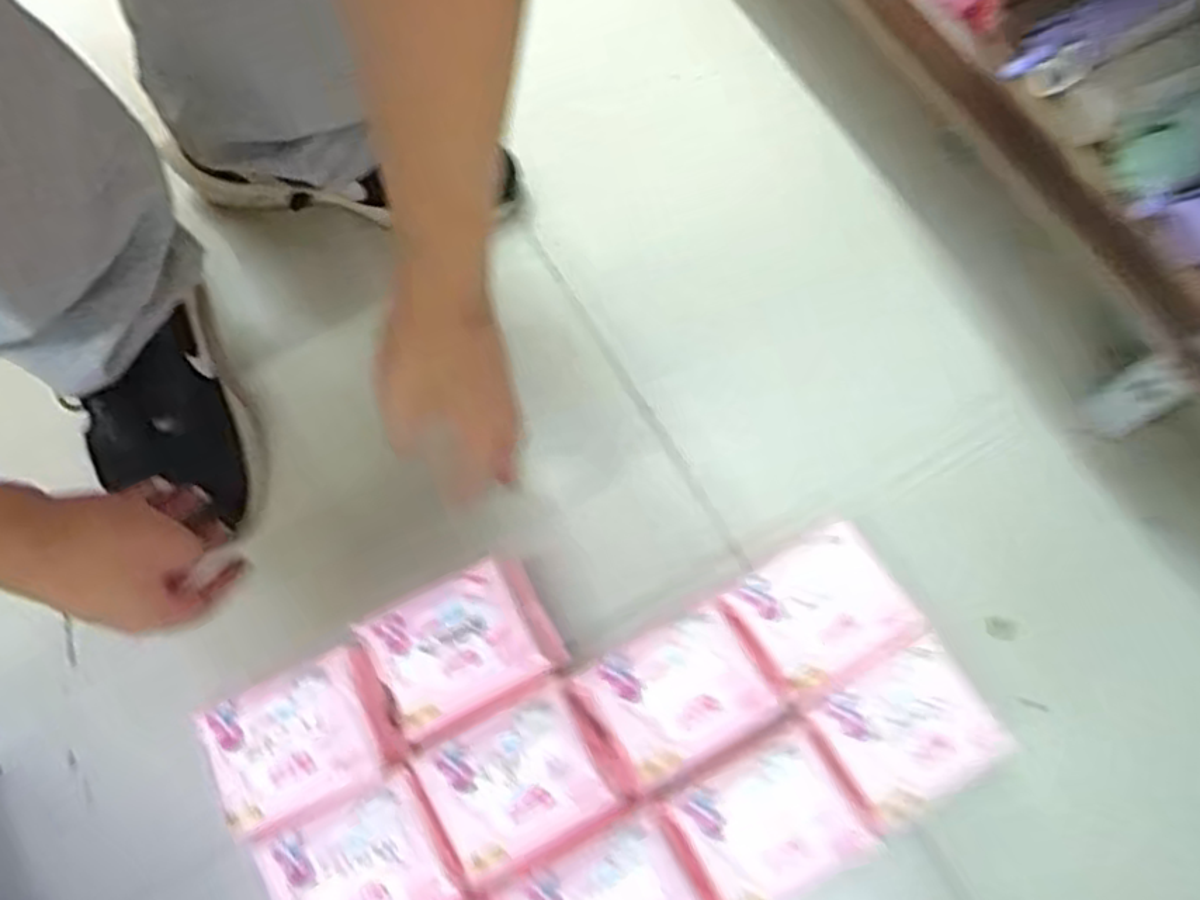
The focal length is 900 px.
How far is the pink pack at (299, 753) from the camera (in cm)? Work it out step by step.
Endpoints: (213, 779), (384, 699)
Actual size ≈ 11.9 cm
Apparent size = sqrt((384 - 213)^2 + (779 - 699)^2) = 189 px
Depth = focal length * actual size / apparent size = 900 * 11.9 / 189 = 56.7 cm
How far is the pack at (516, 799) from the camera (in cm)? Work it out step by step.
Endpoints: (443, 828), (599, 743)
Actual size ≈ 10.9 cm
Apparent size = sqrt((599 - 443)^2 + (828 - 743)^2) = 178 px
Depth = focal length * actual size / apparent size = 900 * 10.9 / 178 = 55.1 cm
